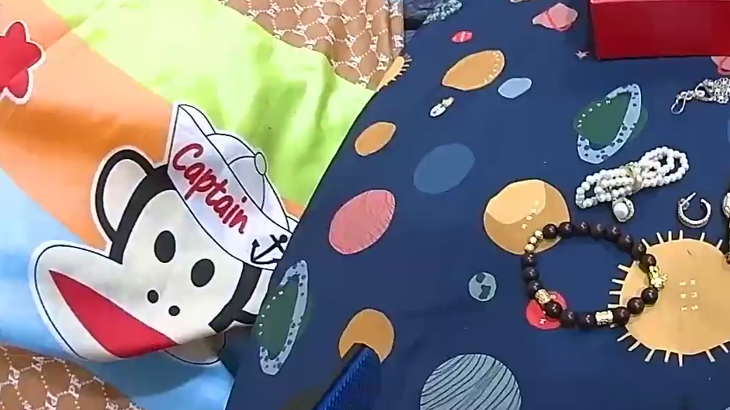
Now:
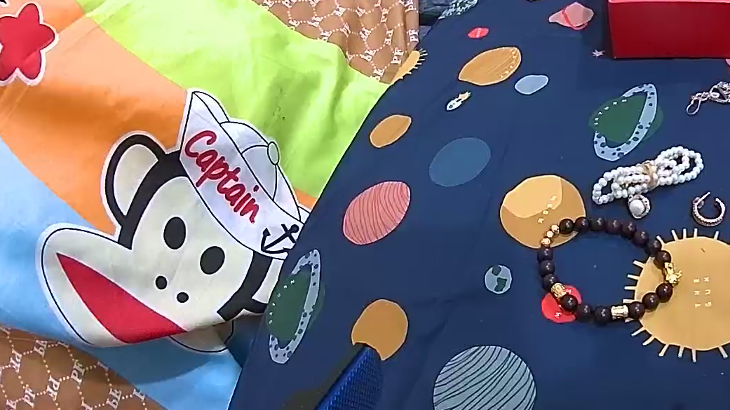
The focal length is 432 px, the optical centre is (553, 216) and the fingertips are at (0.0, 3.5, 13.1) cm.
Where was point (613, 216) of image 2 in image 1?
[597, 220]
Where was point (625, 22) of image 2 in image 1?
[609, 22]
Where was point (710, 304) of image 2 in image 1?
[697, 307]
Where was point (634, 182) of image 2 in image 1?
[617, 185]
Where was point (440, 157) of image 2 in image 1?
[424, 164]
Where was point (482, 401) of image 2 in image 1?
[468, 409]
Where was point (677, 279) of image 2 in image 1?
[662, 283]
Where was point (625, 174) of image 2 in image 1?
[609, 177]
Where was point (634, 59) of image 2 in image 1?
[618, 60]
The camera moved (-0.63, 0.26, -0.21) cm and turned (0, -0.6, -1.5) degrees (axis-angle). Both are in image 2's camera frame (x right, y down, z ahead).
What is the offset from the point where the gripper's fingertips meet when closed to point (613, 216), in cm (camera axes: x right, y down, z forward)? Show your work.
Match in image 1: (597, 220)
Lens distortion: small
Without the rotation = (597, 220) rotated by (0, 0.6, 1.5) degrees = (601, 221)
Parallax in x = 601 - 613 = -12 px
Pixels from centre = 601 - 553 = 48 px
Depth = (focal length * move right - pixels from centre * move ahead) / parallax = (432 * (-0.63) - 48 * (-0.21)) / (-12) = (-272.16 - (-10.08)) / (-12) = -262.08 / (-12) = 21.8 cm
Right of the camera = (x - centre x) * depth / focal length = (613 - 553) * 21.8 / 432 = 3.0 cm
Down from the camera = (y - centre y) * depth / focal length = (216 - 216) * 21.8 / 432 = 0.0 cm
From the fingertips = (right, down, depth) - fingertips = (3.0, 0.0, 21.8) - (0.0, 3.5, 13.1) = (3.0, -3.5, 8.7) cm
Between the fingers? no
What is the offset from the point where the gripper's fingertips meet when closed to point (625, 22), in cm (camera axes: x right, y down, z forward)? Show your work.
Match in image 1: (609, 22)
Lens distortion: too large to triangulate
Depth ~ 28.1 cm
Right of the camera ~ 5.0 cm
Down from the camera ~ -13.7 cm
From the fingertips = (right, down, depth) - fingertips = (5.0, -13.7, 28.1) - (0.0, 3.5, 13.1) = (5.0, -17.2, 15.0) cm
Between the fingers? no
